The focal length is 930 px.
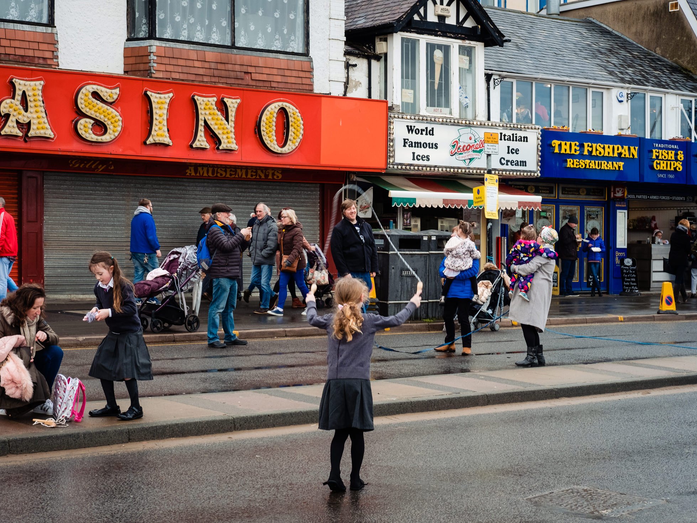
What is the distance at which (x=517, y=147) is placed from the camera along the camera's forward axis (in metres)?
24.2

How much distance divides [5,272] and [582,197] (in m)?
17.1

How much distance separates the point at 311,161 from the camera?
68.0 ft

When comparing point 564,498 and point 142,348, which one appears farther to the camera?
point 142,348

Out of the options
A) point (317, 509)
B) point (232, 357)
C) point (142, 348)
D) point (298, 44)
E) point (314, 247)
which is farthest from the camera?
point (298, 44)

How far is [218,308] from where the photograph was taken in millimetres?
12452

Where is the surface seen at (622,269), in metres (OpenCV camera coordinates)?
(7.79, 0.23, 26.45)

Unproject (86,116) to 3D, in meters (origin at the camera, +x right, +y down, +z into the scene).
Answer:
(-5.09, -2.82, 17.93)

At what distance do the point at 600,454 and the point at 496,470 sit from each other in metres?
1.06

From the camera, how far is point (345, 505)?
590cm

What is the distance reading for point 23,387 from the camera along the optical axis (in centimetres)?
735

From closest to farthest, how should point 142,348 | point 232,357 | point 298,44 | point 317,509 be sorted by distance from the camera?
1. point 317,509
2. point 142,348
3. point 232,357
4. point 298,44

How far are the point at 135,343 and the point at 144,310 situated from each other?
5.94m

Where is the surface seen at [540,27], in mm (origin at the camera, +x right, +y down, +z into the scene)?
(6219, -7578, 30144)

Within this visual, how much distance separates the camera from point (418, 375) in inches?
430

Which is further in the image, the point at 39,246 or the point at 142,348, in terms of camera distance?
the point at 39,246

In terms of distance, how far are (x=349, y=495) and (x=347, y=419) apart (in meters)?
0.51

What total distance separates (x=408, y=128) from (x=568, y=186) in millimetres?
6630

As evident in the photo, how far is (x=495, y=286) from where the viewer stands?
50.7ft

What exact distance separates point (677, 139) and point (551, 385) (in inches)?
791

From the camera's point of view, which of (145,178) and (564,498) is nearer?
(564,498)

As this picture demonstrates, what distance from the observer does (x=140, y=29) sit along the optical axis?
1913 centimetres

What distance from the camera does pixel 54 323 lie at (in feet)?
47.5
